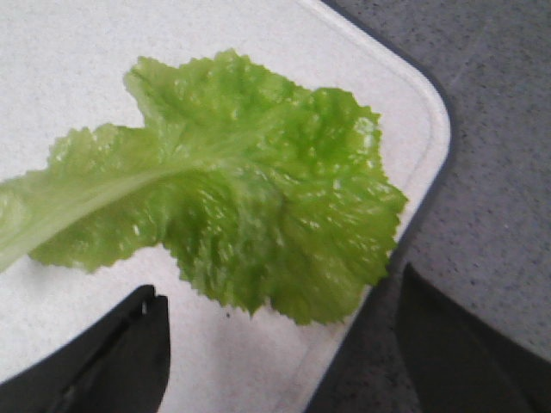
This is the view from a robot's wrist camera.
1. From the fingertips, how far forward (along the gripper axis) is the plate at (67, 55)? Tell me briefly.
Roughly 102 millimeters ahead of the tips.
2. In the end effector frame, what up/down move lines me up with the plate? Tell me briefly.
Go 63 millimeters up.
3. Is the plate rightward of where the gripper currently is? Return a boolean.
false
